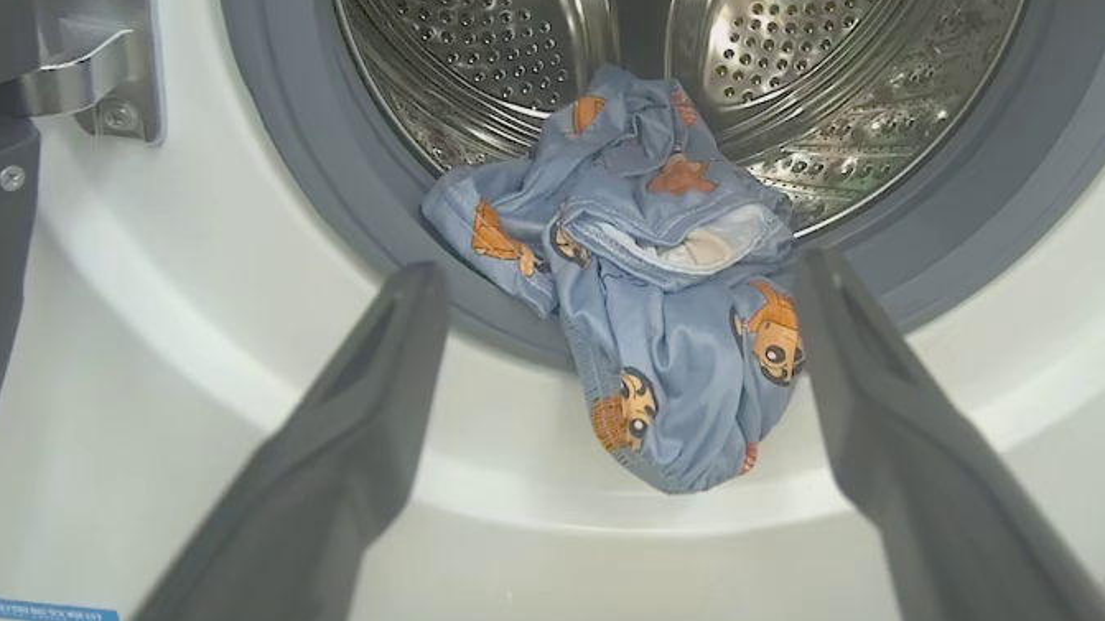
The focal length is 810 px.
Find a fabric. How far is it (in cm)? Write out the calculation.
Pixel: (618, 228)
Opposite edges: (544, 129), (774, 424)
Apparent size = sqrt((774 - 544)^2 + (424 - 129)^2) = 374 px
Physical size: about 17.7 cm
Depth = focal length * physical size / apparent size = 810 * 17.7 / 374 = 38.3 cm
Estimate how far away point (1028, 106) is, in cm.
34.1
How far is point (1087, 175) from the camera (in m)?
0.33
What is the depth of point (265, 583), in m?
0.07
